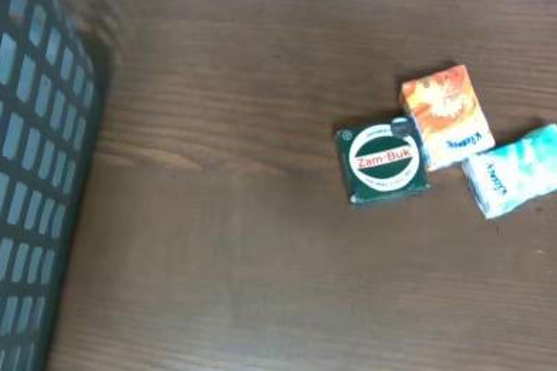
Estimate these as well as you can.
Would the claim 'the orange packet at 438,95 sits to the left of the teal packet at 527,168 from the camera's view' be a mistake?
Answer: no
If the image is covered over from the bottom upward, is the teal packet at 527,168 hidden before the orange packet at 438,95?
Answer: yes
